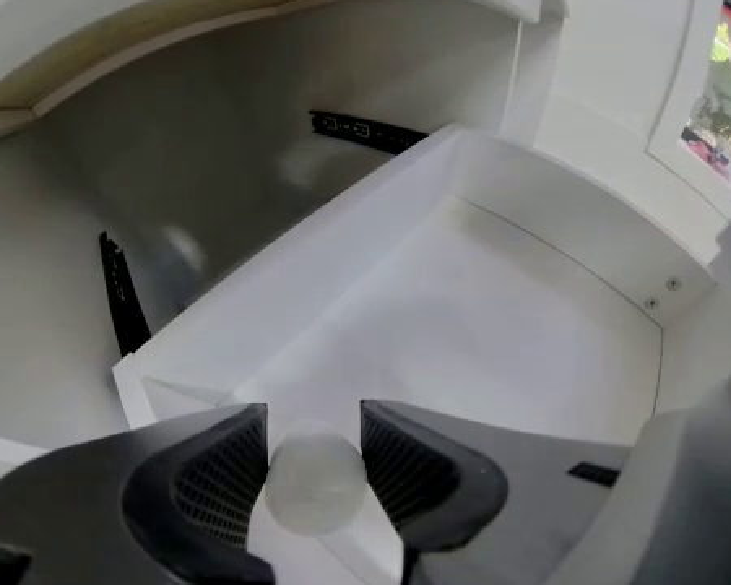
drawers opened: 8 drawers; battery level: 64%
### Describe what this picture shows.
A gripper with dark ridged fingers holds a pale round knob or ball in front of an open, empty white drawer with black slide rails behind it.

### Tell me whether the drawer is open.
Yes, it is open

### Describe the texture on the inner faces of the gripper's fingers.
A grid of small ridges

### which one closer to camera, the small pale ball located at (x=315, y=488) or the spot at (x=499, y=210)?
Of the small pale ball located at (x=315, y=488) and the spot at (x=499, y=210), the one in front from the camera's view is the small pale ball located at (x=315, y=488).

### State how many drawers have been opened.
8 drawers have been opened.

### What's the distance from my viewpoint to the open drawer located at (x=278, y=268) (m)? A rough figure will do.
The open drawer located at (x=278, y=268) has a depth from the camera of 0.11 m.

